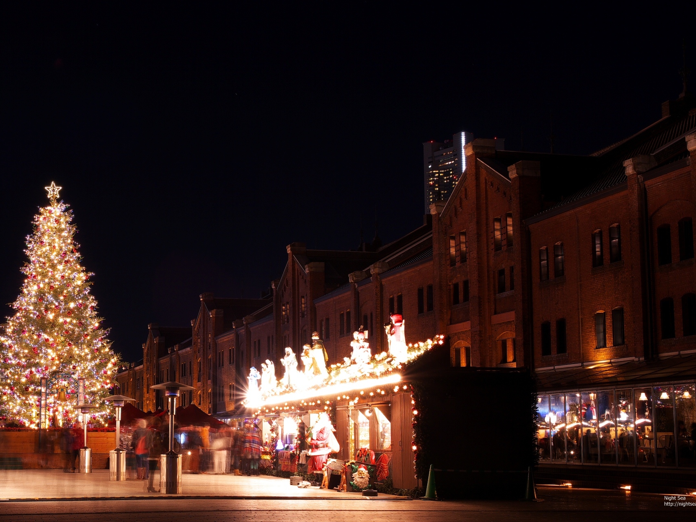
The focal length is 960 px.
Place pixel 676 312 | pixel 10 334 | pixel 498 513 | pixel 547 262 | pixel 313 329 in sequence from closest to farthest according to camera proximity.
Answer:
pixel 498 513, pixel 676 312, pixel 547 262, pixel 10 334, pixel 313 329

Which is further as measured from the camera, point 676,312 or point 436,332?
point 436,332

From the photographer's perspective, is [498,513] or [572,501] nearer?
[498,513]

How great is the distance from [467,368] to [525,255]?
16963 millimetres

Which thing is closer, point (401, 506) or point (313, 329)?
point (401, 506)

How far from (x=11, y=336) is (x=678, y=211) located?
30.2m

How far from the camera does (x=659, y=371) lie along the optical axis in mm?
29273

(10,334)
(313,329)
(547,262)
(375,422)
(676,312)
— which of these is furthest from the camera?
(313,329)

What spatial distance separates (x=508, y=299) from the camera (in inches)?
1594

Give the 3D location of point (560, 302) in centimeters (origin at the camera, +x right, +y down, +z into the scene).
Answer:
(816, 159, 3714)

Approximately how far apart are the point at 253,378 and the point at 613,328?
1970 cm

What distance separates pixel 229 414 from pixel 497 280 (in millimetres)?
27145

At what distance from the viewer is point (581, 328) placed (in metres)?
35.7

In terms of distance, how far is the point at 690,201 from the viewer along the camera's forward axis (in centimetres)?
3062

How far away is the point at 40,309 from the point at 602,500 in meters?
30.0

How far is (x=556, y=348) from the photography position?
37265 mm

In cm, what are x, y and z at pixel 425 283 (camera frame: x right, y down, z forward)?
(380, 110, 4762)

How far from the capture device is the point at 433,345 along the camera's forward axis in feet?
77.7

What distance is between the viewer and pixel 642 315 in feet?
105

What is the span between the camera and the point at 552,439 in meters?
34.8

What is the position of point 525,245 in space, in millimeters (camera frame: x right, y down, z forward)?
(7178, -635, 39073)

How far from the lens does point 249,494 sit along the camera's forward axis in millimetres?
23596

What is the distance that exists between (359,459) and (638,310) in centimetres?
1194
